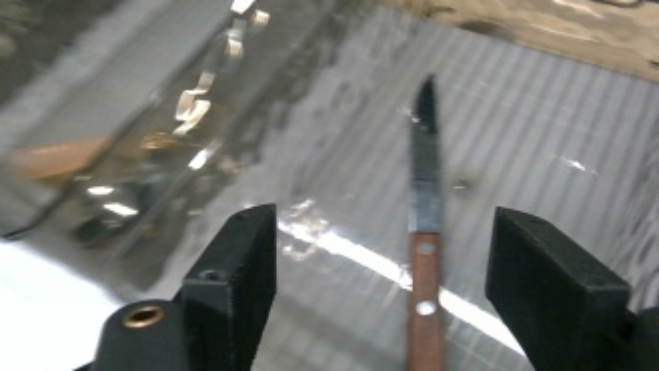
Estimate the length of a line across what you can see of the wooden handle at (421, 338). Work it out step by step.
True size ≈ 1.5 cm
Edge pixels: (407, 338), (443, 338)
Apparent size = 443 - 407 = 36 px
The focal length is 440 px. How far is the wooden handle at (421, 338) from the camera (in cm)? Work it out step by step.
Distance from the camera = focal length · true size / apparent size = 440 · 1.5 / 36 = 18.3 cm
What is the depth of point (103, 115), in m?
0.284
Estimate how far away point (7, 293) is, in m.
0.229
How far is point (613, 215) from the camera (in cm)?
20.7
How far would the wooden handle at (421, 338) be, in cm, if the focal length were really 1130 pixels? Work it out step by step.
Distance from the camera = focal length · true size / apparent size = 1130 · 1.5 / 36 = 47.1 cm
